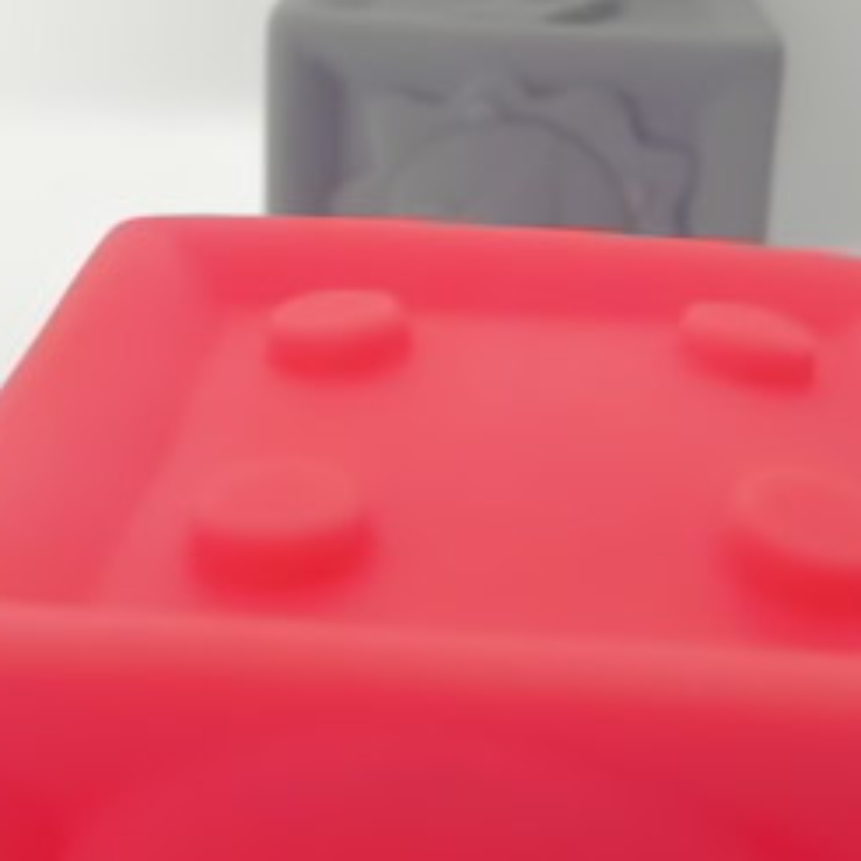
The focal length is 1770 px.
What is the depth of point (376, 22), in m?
0.187
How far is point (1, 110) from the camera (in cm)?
24.2
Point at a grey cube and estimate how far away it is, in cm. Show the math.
Location: (453, 82)
Opposite edges: (271, 72), (775, 101)
Apparent size = √((775 - 271)² + (101 - 72)²) = 505 px
Actual size ≈ 5.3 cm
Depth = focal length × actual size / apparent size = 1770 × 5.3 / 505 = 18.6 cm
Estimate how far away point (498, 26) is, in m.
0.188
